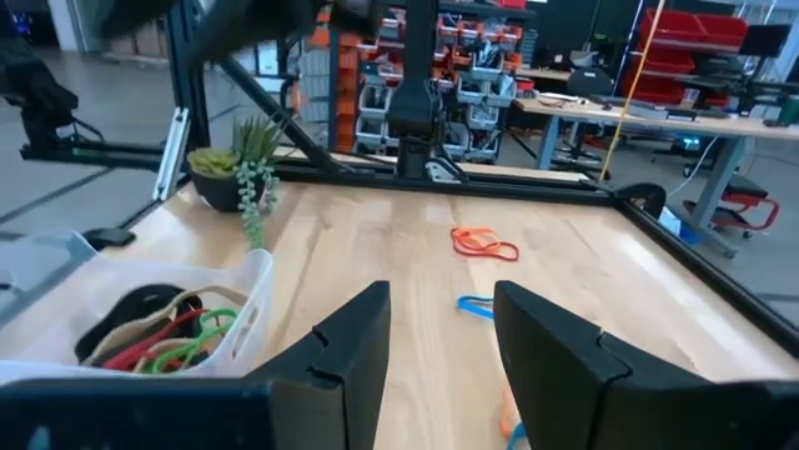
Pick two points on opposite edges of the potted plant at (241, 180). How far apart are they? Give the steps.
Actual span ≈ 10.3 cm
Edges: (192, 176), (275, 183)
Apparent span = √((275 − 192)² + (183 − 176)²) = 83 px
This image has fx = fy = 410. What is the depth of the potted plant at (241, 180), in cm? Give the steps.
Distance = focal length × actual span / apparent span = 410 × 10.3 / 83 = 50.9 cm
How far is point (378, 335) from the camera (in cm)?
8.4
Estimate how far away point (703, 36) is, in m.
3.48
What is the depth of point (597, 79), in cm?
296.1
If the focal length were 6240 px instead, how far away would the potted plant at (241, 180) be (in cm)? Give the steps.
Distance = focal length × actual span / apparent span = 6240 × 10.3 / 83 = 774.4 cm
